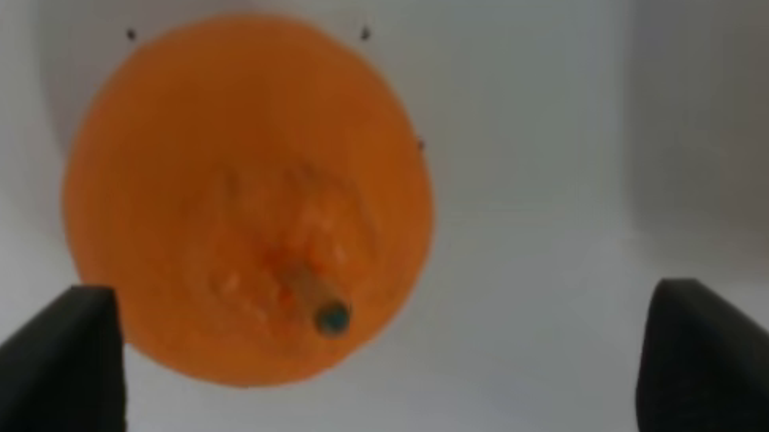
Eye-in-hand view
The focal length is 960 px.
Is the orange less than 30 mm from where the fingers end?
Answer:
no
